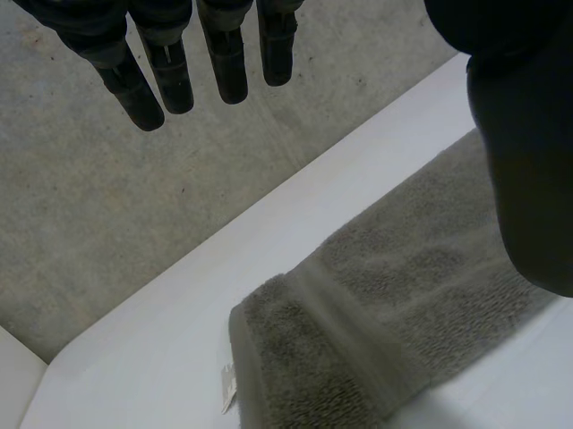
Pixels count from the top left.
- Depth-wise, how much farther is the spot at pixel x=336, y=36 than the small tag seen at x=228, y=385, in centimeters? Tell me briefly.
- About 40.9 centimeters.
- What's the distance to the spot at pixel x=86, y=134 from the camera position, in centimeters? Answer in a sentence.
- The depth is 56.1 centimeters.
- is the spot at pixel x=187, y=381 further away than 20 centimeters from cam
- yes
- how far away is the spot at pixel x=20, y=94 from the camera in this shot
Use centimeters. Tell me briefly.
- Roughly 52.0 centimeters.
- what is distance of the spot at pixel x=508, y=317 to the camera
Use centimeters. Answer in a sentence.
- The spot at pixel x=508, y=317 sits about 19.9 centimeters away.
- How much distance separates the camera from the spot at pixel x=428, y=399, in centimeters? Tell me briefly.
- Estimated at 18.5 centimeters.
